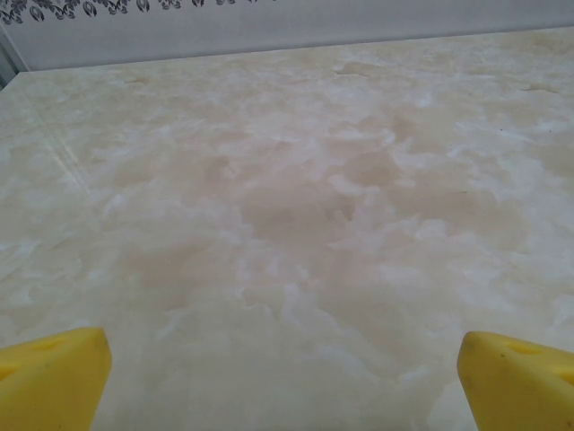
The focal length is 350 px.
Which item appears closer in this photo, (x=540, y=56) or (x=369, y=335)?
(x=369, y=335)

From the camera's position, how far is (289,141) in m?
0.268

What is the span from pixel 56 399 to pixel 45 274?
0.511 ft

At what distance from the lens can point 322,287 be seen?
18.4 cm

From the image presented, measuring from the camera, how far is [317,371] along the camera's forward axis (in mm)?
158

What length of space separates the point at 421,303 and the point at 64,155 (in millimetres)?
278

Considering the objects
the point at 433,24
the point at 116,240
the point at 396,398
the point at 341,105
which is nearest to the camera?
the point at 396,398

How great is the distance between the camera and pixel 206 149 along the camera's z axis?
0.882ft

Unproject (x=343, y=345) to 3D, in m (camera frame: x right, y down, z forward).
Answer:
(0.029, 0.059, 0.164)

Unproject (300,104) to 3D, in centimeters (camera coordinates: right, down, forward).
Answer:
(1.6, -9.7, 30.1)

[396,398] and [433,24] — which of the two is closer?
[396,398]

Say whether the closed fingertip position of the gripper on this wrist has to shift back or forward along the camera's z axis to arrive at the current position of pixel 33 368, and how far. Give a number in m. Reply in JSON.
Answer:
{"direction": "back", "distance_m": 0.024}

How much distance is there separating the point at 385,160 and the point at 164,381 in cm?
19.1

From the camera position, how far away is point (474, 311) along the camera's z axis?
17.0 centimetres

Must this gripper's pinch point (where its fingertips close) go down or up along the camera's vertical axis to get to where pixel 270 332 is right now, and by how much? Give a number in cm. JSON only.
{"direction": "down", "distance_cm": 2.1}

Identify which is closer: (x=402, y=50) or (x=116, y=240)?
(x=116, y=240)

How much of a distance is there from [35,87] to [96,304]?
0.295 metres

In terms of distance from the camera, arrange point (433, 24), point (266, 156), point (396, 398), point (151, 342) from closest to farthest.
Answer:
point (396, 398)
point (151, 342)
point (266, 156)
point (433, 24)

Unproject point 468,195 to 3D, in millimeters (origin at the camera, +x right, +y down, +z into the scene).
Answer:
(117, -15, 220)

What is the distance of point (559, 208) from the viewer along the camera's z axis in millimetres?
208

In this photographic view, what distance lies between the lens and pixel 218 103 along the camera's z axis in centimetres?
31.1

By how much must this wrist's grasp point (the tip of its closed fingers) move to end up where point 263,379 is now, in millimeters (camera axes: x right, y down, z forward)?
(-9, 37, 63)

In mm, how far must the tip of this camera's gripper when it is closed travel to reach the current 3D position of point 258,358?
77

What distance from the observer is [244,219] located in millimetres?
219

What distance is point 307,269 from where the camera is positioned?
0.630 feet

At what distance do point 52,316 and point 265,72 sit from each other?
273mm

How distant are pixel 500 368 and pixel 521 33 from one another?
41.3cm
